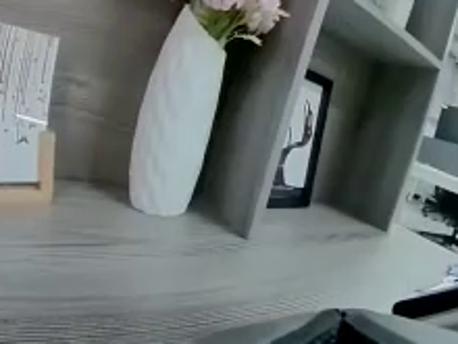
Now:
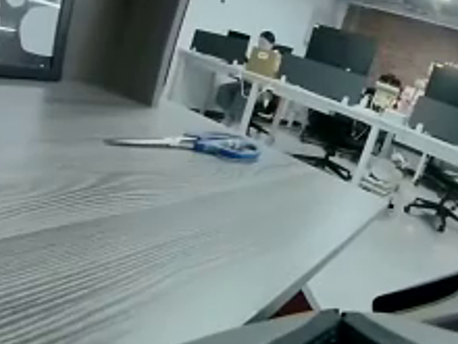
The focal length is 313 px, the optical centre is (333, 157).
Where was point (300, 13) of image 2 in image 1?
hidden
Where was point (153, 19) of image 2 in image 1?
[387, 155]
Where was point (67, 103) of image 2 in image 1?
[343, 239]
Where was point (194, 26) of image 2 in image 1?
hidden
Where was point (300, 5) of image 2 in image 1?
hidden
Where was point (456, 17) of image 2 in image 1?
out of view
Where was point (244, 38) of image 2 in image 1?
hidden
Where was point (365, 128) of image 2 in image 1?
out of view
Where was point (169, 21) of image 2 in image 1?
[407, 162]
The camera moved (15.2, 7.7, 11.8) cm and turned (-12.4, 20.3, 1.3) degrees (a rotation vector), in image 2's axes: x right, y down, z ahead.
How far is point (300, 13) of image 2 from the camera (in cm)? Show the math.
In image 1: hidden, so can't triangulate
Estimated depth ~ 452.3 cm
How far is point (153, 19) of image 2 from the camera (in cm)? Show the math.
In image 1: (387, 155)
Lens distortion: too large to triangulate
Estimated depth ~ 37.1 cm
